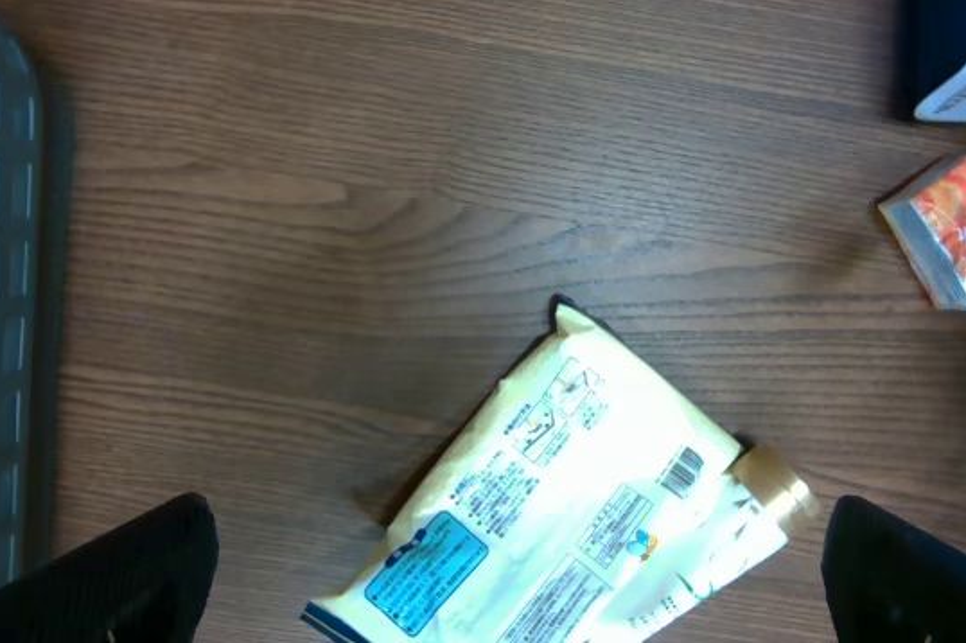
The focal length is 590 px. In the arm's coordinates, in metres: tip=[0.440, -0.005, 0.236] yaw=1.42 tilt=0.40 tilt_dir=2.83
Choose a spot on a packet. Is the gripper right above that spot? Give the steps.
Packet: pixel (589, 510)
Where the gripper would land: (481, 352)
Offset right in the picture ≈ 0.057 m
Offset up in the picture ≈ -0.079 m
Picture right, in the arm's axes = (cos(yaw), sin(yaw)) = (cos(1.42), sin(1.42)) = (0.150, 0.989)
Picture up, in the arm's axes = (-sin(yaw), cos(yaw)) = (-0.989, 0.150)
Move = offset right · picture right + offset up · picture up = 0.057 · (0.150, 0.989) + (-0.079) · (-0.989, 0.150) = (0.087, 0.045) m
Target = tip + move = (0.440, -0.005) + (0.087, 0.045) = (0.527, 0.040) m
Length of the move = √(0.087² + 0.045²) = 0.098 m
Lined up (within 0.02 m)? 0.098 ≥ 0.02, so no
